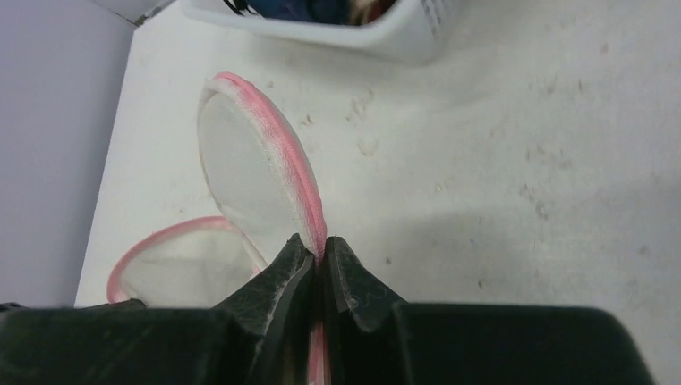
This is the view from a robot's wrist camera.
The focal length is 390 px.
Distance of the surface at [574, 178] from the lens? Give it in metres. Format: JSON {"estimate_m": 0.27}
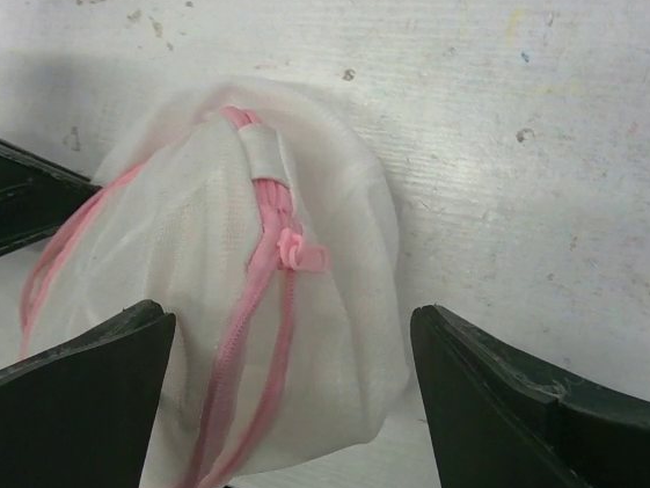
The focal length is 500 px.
Distance of the surface at [174, 320] from the lens? Give it in metres. Format: JSON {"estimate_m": 0.14}
